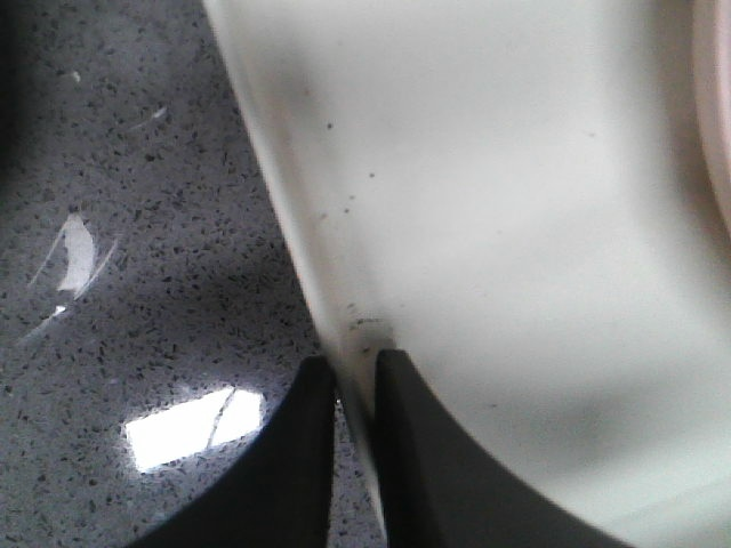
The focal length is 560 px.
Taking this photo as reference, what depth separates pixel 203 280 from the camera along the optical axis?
0.202m

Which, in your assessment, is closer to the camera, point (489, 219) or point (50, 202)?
point (489, 219)

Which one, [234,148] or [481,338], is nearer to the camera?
[481,338]

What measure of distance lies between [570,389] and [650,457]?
0.091 feet

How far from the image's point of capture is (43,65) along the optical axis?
0.197 m

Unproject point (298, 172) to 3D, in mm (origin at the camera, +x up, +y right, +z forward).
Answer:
(18, -13, 132)

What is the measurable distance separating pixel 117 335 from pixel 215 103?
0.089 meters

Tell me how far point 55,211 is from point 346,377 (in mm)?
129

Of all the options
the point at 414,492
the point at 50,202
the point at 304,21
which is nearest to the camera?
the point at 414,492

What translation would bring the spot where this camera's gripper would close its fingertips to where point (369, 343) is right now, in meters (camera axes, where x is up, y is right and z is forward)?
(0.007, 0.003, 0.015)

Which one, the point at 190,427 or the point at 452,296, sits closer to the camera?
the point at 452,296

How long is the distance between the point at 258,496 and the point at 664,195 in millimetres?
118

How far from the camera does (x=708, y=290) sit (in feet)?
0.457

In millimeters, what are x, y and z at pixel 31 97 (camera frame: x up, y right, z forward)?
(52, -112, 196)

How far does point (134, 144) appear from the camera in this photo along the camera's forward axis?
0.200 meters

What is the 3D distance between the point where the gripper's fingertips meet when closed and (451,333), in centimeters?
2.9

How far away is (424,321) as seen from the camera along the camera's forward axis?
0.443 feet

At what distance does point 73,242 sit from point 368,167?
123 mm

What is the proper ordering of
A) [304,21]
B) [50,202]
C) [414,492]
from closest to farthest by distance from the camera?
[414,492] < [304,21] < [50,202]

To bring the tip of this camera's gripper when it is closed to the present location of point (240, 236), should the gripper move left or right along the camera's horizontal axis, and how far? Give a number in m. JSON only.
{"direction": "left", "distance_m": 0.041}

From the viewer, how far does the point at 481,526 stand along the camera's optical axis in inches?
2.43

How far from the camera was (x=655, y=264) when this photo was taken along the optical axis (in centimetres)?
13.8

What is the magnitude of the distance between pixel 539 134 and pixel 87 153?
152 mm

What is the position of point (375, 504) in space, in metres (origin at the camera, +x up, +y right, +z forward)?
(-0.066, 0.005, 0.145)

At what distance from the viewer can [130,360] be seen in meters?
0.200

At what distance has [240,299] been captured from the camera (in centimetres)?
20.3

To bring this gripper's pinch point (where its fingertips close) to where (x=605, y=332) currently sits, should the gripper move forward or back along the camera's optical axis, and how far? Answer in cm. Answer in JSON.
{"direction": "forward", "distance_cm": 1.9}
